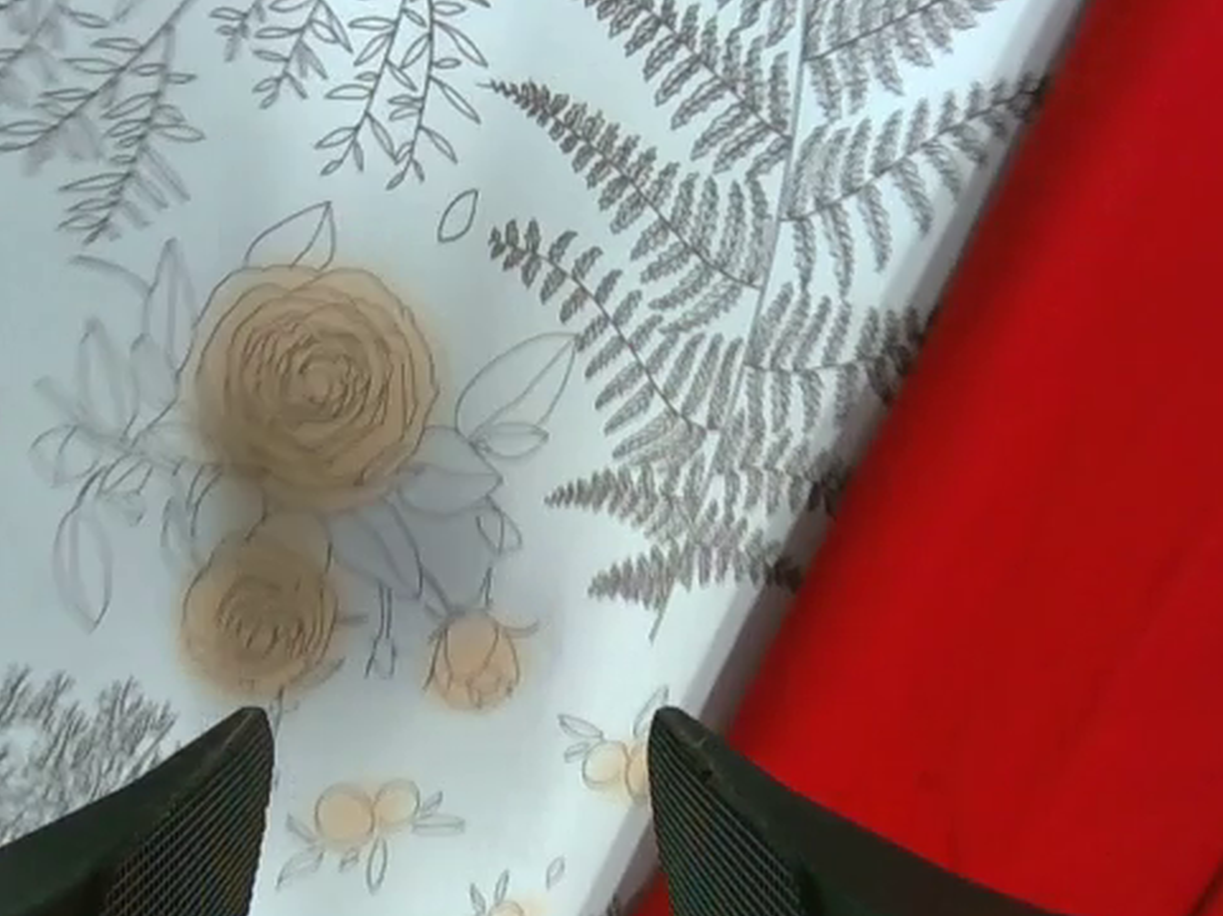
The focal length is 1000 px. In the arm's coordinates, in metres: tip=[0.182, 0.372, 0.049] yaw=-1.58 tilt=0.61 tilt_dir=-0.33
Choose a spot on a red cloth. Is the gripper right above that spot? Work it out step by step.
Red cloth: at (1020, 670)
Spot straight below the gripper: (417, 650)
Offset right in the image ≈ 0.123 m
Offset up in the image ≈ -0.010 m
Image right, in the arm's axes = (cos(yaw), sin(yaw)) = (cos(-1.58), sin(-1.58)) = (-0.009, -1.000)
Image up, in the arm's axes = (-sin(yaw), cos(yaw)) = (1.000, -0.009)
Move = offset right × image right + offset up × image up = 0.123 × (-0.009, -1.000) + (-0.010) × (1.000, -0.009) = (-0.011, -0.123) m
Target = tip + move = (0.182, 0.372) + (-0.011, -0.123) = (0.171, 0.249) m
Length of the move = √((-0.011)² + (-0.123)²) = 0.123 m
Lined up (within 0.02 m)? 0.123 ≥ 0.02, so no
